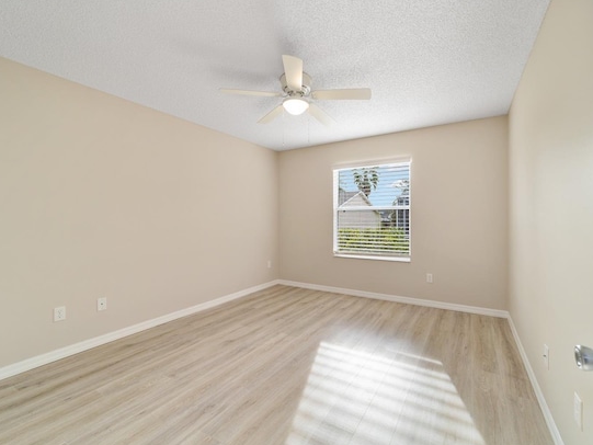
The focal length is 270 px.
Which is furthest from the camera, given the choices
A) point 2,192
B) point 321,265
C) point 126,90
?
point 321,265

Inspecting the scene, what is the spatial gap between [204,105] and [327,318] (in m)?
2.91

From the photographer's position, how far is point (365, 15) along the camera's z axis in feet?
5.55

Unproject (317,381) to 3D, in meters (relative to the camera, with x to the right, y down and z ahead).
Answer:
(0.16, 1.21, 2.06)

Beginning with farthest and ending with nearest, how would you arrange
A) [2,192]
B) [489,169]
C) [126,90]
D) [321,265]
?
[321,265] > [489,169] > [126,90] > [2,192]

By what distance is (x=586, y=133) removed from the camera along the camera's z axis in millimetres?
1056

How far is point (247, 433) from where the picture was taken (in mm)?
1595

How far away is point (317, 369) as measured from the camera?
87.8 inches

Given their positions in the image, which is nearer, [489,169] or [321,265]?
[489,169]

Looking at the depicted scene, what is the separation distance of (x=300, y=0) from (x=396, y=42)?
77 cm

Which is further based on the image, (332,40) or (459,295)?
(459,295)

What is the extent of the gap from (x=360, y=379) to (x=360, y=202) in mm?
2879

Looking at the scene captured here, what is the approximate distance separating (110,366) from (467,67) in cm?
394

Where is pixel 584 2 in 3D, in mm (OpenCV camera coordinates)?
(1234, -939, 1079)

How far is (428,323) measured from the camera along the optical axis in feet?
10.2

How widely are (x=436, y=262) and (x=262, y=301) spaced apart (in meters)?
2.56

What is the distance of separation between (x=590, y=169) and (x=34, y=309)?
3.80 metres

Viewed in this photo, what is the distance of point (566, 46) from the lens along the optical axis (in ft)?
4.15

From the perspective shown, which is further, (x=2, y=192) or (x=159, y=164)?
(x=159, y=164)

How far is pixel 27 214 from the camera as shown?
2382 millimetres

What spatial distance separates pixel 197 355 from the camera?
2.50 meters

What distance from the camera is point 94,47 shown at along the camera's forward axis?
83.2 inches

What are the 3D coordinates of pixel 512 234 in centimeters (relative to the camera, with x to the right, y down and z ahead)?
(239, 13, 286)
